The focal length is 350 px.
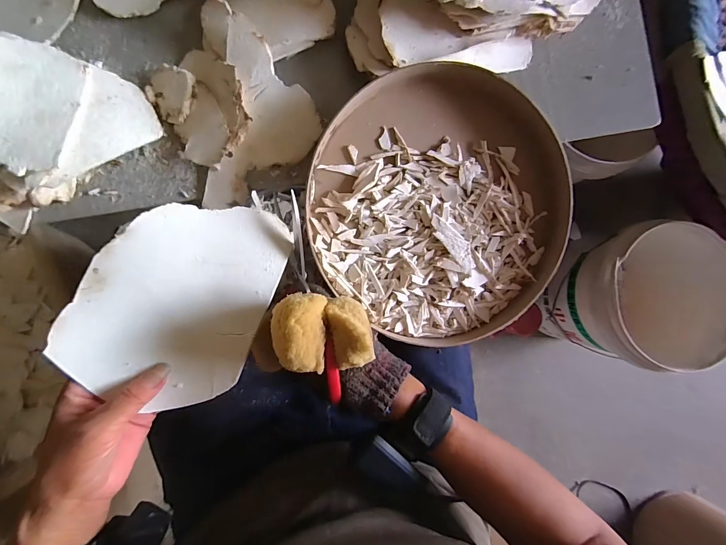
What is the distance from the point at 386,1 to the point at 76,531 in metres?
0.546

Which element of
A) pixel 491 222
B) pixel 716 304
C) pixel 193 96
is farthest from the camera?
pixel 716 304

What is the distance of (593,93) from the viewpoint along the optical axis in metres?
0.441

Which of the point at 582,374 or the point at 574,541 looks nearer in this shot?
the point at 574,541

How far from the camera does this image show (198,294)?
0.938 ft

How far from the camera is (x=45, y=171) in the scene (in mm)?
327

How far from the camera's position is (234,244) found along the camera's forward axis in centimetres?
29.3

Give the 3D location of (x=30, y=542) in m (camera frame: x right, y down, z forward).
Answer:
(-0.221, 0.179, 0.230)

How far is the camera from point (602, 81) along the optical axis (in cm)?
44.1

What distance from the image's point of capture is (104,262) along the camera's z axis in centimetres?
26.5

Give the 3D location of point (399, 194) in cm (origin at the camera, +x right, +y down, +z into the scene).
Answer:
(4.2, -9.0, 39.8)

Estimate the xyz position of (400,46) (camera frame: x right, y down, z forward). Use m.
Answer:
(0.041, -0.246, 0.377)

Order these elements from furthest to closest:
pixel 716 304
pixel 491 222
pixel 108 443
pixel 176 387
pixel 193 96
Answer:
1. pixel 716 304
2. pixel 491 222
3. pixel 193 96
4. pixel 176 387
5. pixel 108 443

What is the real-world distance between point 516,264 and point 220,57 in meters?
0.413

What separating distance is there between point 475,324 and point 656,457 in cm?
87.9

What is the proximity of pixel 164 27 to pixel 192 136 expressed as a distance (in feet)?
0.415

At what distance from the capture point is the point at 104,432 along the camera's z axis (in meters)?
0.248

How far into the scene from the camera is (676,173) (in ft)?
2.206

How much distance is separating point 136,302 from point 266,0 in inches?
13.04

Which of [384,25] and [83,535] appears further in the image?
[384,25]

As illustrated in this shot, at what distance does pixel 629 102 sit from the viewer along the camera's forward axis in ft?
1.457

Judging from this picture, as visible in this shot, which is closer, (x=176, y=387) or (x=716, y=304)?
(x=176, y=387)

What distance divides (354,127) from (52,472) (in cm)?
39.1
